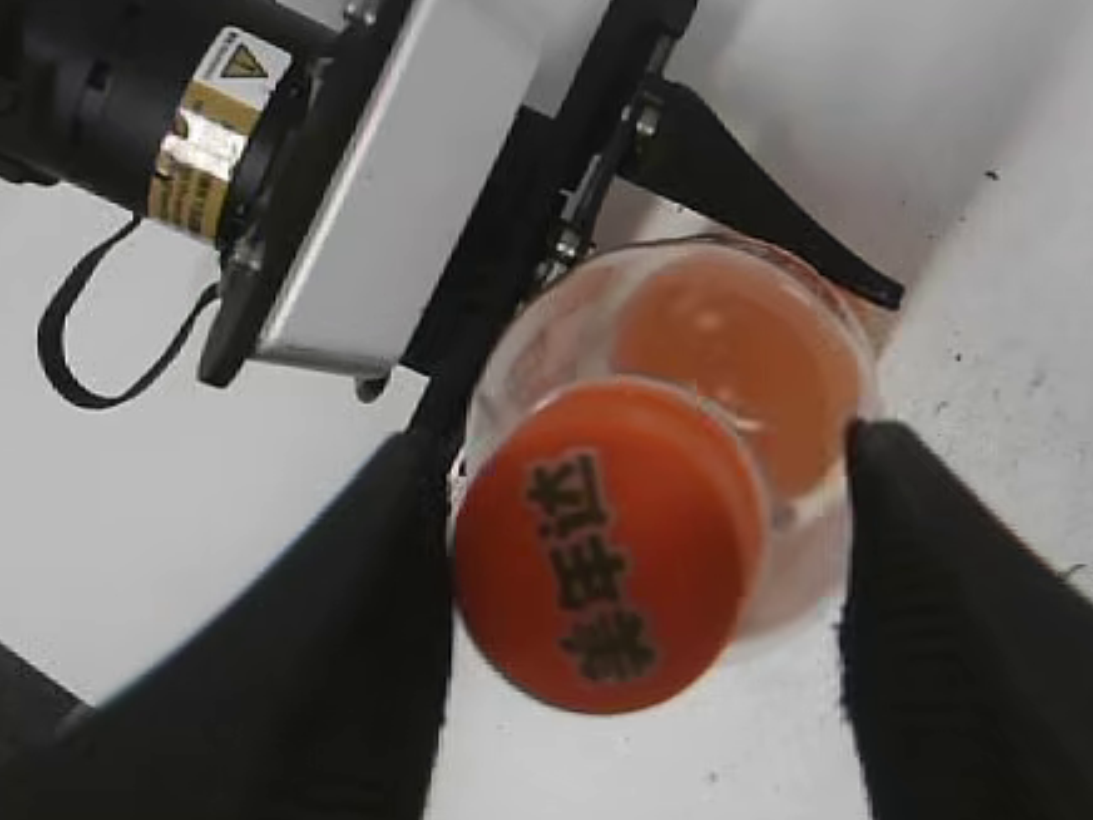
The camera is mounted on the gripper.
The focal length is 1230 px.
How wide is the orange cap near 615,517, so I know how far to open the claw?
around 0.029 meters
What's the z-distance of the orange cap near 615,517 from the camera?
around 0.118 meters
